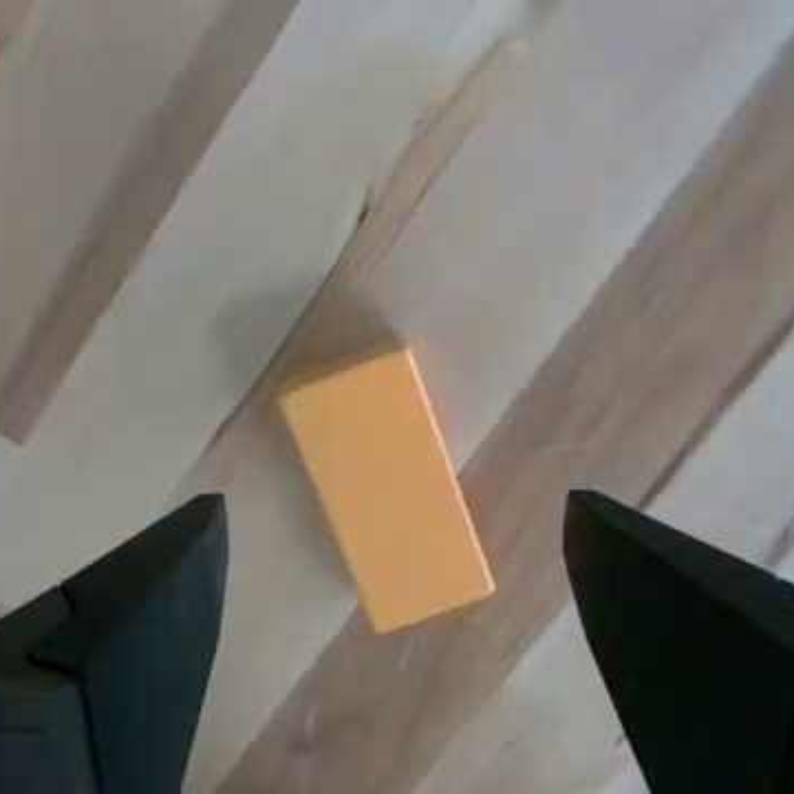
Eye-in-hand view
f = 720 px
Q: Please work out how wide the orange block is. Roughly is fine. Tell me briefly.
A: The orange block measures 0.03 metres across.
Q: What would a ruler say the orange block is, lengthwise? Roughly is fine. Tell me briefly.
A: The overall length of the orange block works out to 0.06 metres.
